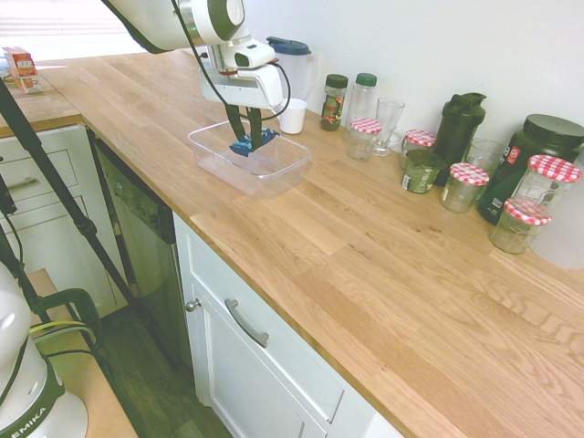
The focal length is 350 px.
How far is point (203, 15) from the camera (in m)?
0.522
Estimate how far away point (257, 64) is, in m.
0.625
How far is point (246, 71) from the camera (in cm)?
64.4
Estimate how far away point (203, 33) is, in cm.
54.4
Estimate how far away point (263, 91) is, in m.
0.658
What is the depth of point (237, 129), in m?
0.770
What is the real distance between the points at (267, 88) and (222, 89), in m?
0.128
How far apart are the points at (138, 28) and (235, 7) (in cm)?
15.4
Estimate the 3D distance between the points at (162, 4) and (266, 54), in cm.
18.4
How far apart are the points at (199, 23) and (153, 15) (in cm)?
7.1
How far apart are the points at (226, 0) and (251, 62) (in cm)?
10.9
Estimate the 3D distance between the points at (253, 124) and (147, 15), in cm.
26.6
